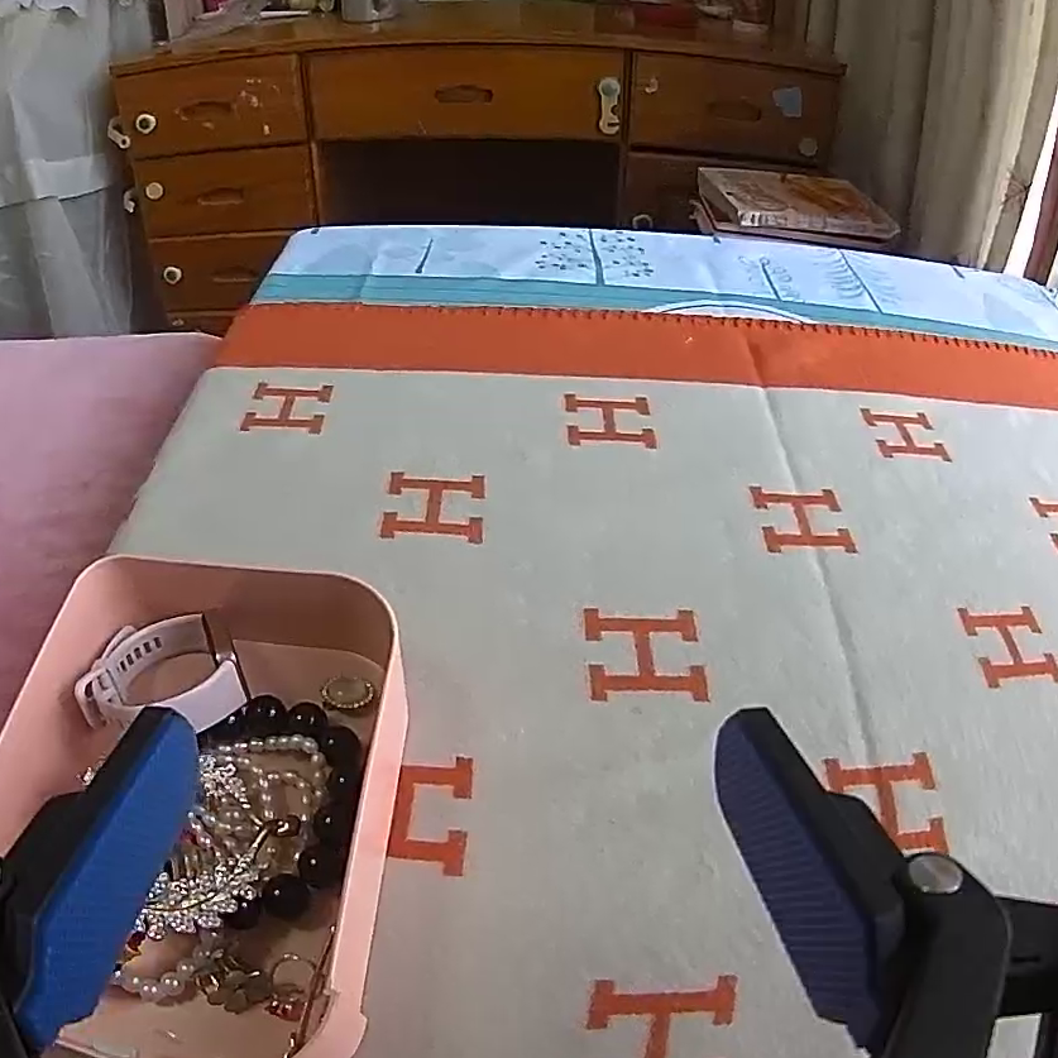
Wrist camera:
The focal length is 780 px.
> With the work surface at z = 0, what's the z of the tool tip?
134mm.
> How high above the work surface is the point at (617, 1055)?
0mm.
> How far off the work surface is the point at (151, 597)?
27mm.
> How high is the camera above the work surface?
247mm.
